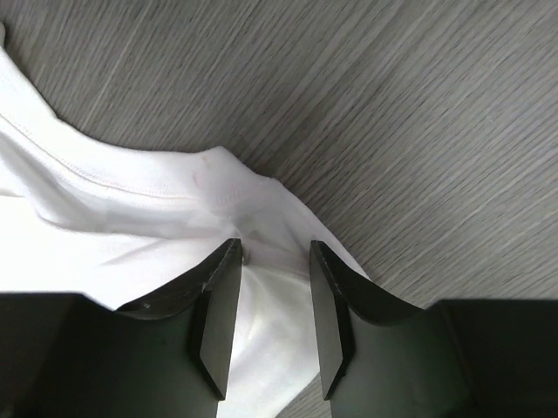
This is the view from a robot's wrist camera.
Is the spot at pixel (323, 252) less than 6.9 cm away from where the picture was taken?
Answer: no
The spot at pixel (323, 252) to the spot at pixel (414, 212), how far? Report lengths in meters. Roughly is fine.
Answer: approx 0.04 m
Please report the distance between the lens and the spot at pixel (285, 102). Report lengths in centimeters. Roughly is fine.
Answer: Roughly 14 cm from the viewpoint.
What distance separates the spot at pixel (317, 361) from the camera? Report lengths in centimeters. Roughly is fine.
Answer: Depth: 17 cm.
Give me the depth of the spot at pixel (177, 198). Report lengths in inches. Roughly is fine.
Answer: Roughly 6 in.
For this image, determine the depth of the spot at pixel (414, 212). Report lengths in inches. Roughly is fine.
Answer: That's 5 in.
